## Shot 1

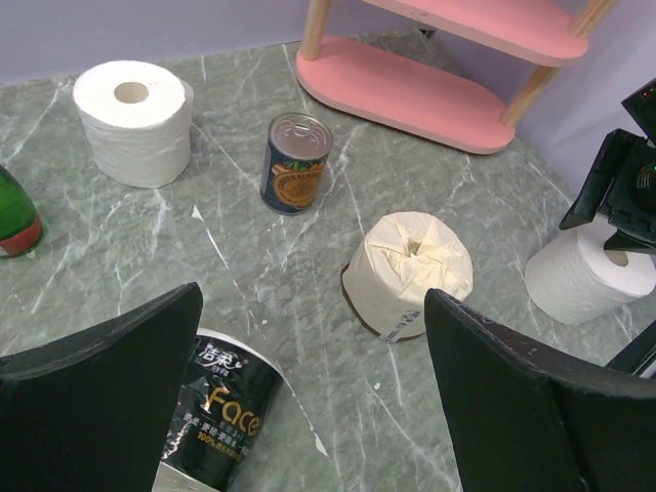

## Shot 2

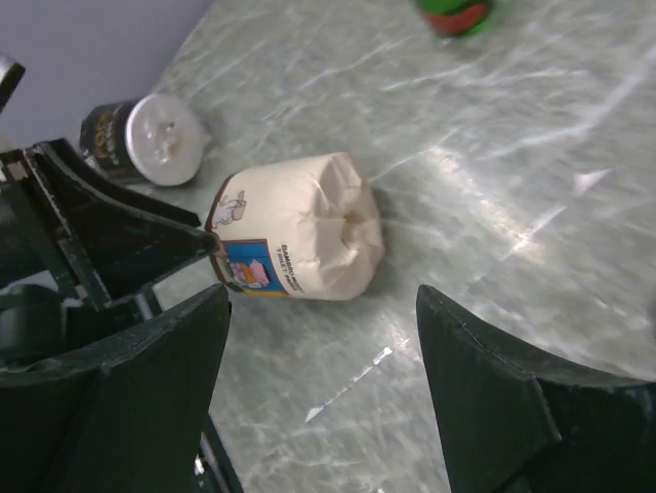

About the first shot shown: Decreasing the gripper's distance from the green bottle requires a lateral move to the left.
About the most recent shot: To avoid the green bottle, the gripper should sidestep left.
